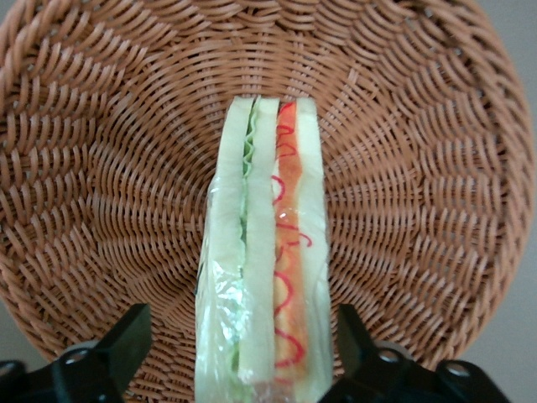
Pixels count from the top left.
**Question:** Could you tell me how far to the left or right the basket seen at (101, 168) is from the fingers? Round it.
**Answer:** Compared with the fingertips, the basket seen at (101, 168) sits off to the side by 10cm to the left.

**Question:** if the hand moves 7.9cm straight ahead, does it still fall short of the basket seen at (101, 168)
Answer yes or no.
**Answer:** No

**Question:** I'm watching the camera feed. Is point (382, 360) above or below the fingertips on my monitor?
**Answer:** In the image, point (382, 360) is below the fingertips.

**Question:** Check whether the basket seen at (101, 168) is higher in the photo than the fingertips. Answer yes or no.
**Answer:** Yes.

